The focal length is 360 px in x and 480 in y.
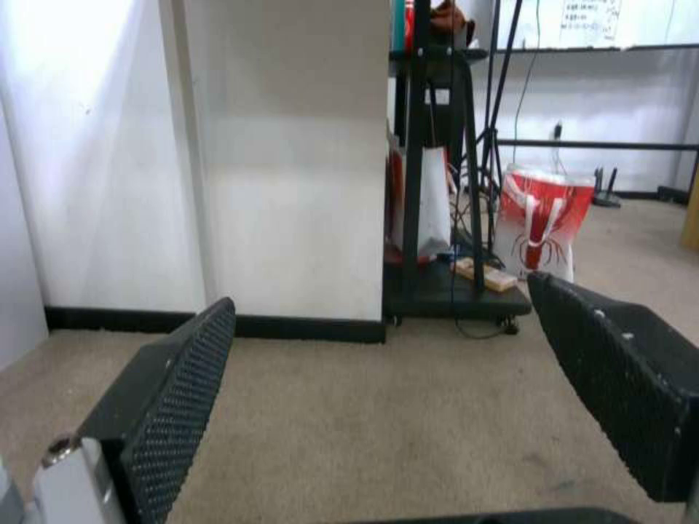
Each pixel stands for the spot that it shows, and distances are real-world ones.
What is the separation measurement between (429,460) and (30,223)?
1034 millimetres

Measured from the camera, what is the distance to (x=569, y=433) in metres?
0.670

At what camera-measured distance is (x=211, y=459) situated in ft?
1.994

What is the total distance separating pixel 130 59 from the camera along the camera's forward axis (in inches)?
30.76

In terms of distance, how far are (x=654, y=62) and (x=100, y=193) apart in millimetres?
3468

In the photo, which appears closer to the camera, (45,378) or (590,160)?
(45,378)

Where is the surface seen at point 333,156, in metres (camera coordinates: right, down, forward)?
(-0.038, -0.193, 0.814)

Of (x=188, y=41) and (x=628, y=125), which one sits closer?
(x=188, y=41)

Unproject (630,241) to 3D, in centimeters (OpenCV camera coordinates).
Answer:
(143.8, -10.5, 180.2)

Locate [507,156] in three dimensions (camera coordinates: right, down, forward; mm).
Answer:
(1219, -656, 2734)

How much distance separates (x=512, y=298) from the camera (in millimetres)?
975

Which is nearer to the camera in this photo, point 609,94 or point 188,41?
point 188,41

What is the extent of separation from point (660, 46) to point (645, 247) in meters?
1.354

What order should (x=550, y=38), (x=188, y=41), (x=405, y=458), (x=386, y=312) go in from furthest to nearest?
(x=550, y=38)
(x=386, y=312)
(x=188, y=41)
(x=405, y=458)

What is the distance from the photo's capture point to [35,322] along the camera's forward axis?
875mm

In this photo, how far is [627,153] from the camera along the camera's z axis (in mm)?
2727

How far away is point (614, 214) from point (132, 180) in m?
2.703

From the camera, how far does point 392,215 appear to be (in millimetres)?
1131

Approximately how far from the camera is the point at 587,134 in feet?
8.937

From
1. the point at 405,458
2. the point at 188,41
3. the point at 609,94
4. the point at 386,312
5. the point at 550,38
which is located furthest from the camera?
the point at 609,94

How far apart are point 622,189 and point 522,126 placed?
911mm

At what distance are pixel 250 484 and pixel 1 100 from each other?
85.9cm

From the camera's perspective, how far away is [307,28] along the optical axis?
750mm
